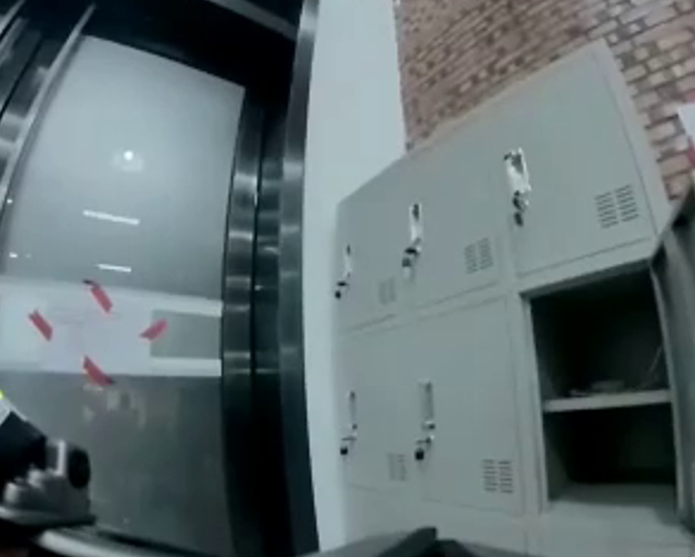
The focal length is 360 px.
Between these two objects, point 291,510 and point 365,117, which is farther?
point 365,117

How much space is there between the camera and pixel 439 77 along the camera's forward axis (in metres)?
1.581

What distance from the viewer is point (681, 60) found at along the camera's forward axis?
27.79 inches

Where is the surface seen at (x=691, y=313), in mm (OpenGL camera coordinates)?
(367, -23, -277)

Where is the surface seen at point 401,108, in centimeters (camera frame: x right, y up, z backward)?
(23.6, 84.7, -173.3)

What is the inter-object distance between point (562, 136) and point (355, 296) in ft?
2.180

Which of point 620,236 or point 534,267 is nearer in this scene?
point 620,236

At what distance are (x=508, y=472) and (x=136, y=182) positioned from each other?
4.235 feet

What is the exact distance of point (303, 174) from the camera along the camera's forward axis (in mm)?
1218

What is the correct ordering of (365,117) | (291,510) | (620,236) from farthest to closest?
(365,117) > (291,510) > (620,236)

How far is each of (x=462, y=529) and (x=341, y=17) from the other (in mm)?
2186

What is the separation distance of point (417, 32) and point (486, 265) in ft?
5.744

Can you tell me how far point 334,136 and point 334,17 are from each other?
0.821 m

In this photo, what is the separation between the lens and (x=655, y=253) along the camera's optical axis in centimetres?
39.9

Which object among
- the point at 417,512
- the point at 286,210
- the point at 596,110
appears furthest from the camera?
the point at 286,210

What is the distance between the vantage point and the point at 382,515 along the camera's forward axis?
0.790 metres

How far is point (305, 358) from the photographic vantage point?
1029 millimetres

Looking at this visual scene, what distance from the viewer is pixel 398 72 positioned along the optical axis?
1.847 m

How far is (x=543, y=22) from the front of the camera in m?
1.147

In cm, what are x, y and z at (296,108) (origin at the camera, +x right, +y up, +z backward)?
(-19.6, 60.8, -129.3)

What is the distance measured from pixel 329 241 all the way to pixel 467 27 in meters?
1.248

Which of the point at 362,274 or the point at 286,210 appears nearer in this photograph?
the point at 362,274

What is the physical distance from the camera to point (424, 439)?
28.44 inches
